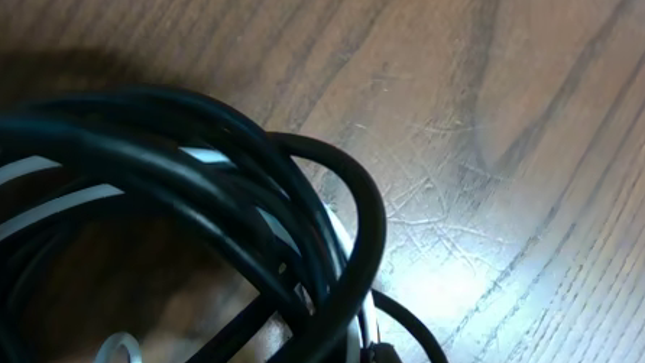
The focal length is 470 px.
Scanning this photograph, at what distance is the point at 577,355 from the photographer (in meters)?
0.171

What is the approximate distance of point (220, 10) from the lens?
0.128m

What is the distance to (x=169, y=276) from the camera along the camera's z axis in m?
0.130

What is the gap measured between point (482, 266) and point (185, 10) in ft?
0.394

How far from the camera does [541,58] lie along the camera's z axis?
156 mm

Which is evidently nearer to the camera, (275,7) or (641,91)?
(275,7)

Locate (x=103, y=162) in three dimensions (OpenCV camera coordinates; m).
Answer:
(-0.036, -0.003, 0.079)

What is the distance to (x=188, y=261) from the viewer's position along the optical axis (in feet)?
0.429

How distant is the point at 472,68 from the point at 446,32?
14 mm

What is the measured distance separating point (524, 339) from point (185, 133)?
0.443ft

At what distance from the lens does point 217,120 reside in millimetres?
114

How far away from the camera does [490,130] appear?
15.3cm

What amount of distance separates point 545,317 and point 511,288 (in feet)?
0.066

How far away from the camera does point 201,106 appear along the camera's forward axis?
114mm

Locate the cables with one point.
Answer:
[148, 117]

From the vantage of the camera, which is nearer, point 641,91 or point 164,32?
point 164,32

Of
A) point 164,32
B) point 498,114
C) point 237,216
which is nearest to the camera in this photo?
point 237,216

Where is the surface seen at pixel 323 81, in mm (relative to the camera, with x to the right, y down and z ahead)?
(0, -29, 137)
